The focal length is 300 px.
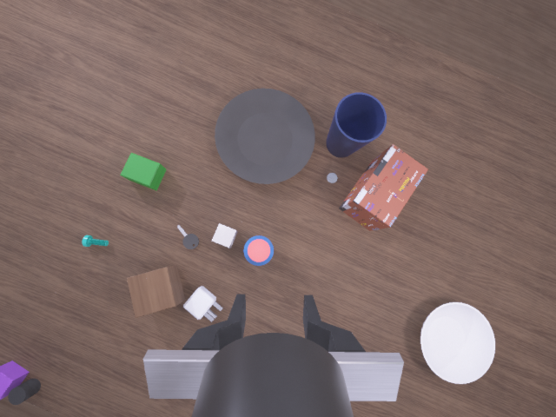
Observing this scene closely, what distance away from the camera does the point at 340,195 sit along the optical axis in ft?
1.80

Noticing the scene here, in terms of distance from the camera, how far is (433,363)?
49.7 centimetres

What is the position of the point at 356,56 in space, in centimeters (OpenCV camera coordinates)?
(15.7, -30.5, 59.3)

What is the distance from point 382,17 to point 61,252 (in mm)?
1556

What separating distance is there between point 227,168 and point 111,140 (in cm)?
21.3

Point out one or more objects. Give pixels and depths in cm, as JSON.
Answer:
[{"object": "bottle", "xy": [258, 250], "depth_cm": 39.4}, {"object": "block", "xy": [224, 235], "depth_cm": 49.3}, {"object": "key", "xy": [189, 240], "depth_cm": 51.6}, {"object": "coin", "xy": [332, 177], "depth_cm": 55.1}, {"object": "cup", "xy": [356, 123], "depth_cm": 52.9}, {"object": "box", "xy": [383, 189], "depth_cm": 46.4}]

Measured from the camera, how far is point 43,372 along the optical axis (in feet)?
1.55

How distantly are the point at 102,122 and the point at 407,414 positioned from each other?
742 millimetres

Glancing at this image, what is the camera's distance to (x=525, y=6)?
1441 mm

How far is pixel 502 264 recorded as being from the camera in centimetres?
55.2

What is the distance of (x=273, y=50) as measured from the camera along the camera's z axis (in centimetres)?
58.2

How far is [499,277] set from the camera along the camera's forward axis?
548 millimetres

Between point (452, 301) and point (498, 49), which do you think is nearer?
point (452, 301)

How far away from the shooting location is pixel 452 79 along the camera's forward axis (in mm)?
600

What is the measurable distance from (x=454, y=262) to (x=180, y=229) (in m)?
0.50

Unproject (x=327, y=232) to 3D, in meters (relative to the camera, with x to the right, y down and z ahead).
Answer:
(0.089, 0.043, 0.538)

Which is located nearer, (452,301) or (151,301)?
(151,301)

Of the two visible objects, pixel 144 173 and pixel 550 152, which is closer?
pixel 144 173
